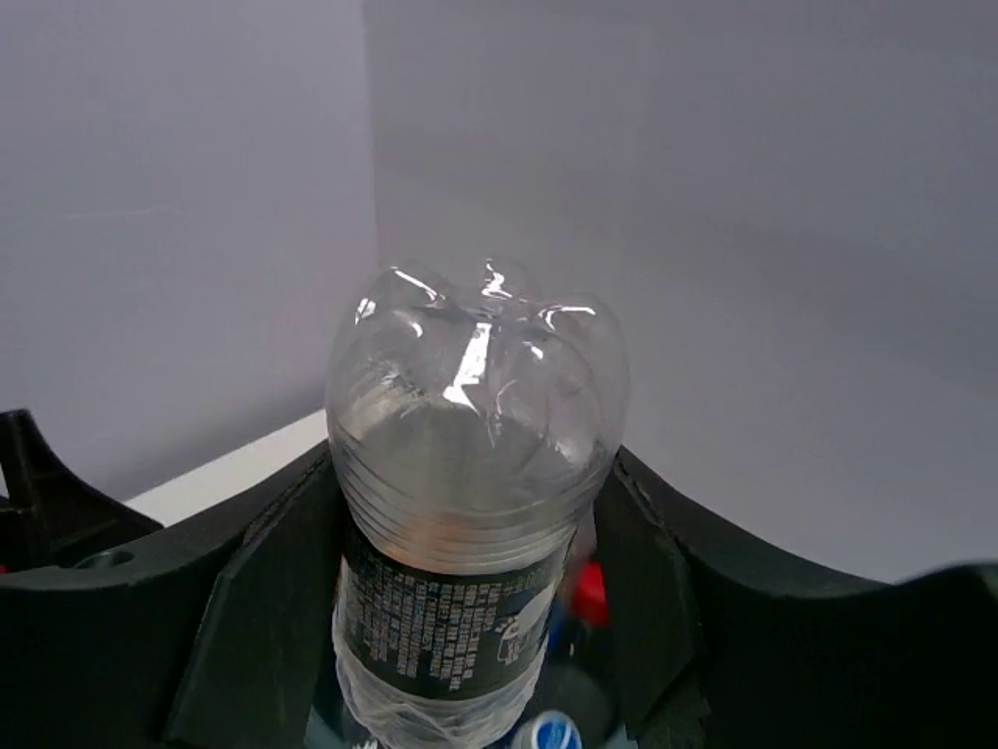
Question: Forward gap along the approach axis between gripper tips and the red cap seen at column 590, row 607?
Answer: 0.040 m more.

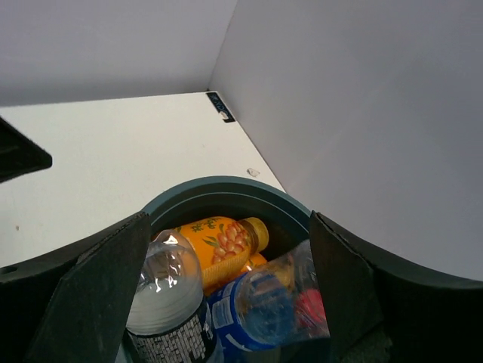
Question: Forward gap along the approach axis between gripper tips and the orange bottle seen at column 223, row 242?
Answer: 0.050 m more.

